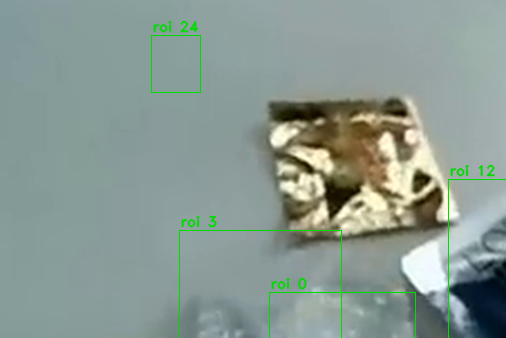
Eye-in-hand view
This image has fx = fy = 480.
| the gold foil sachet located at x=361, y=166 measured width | 65 millimeters. |
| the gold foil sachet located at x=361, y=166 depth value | 180 millimeters. |
